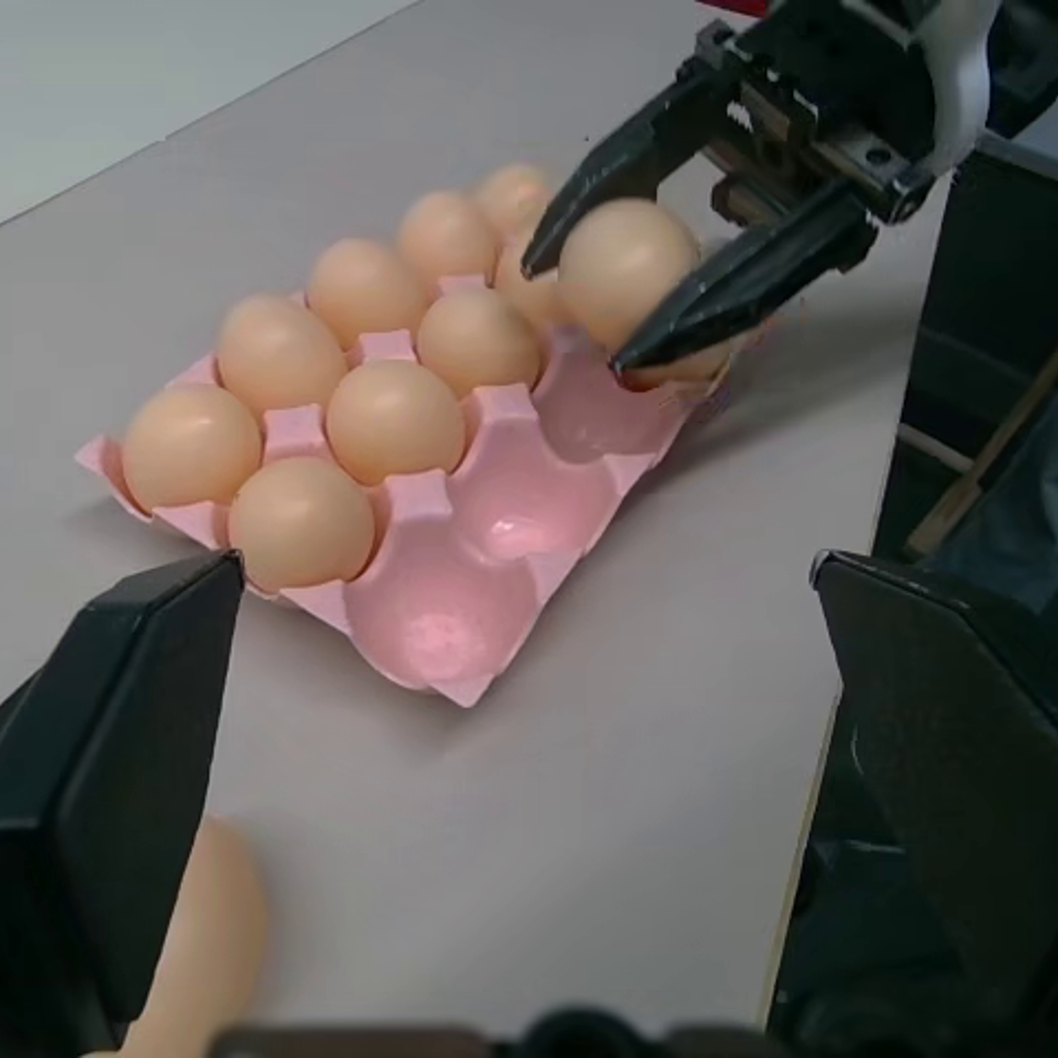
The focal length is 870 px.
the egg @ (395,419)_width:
4 centimetres
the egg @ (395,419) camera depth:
24 centimetres
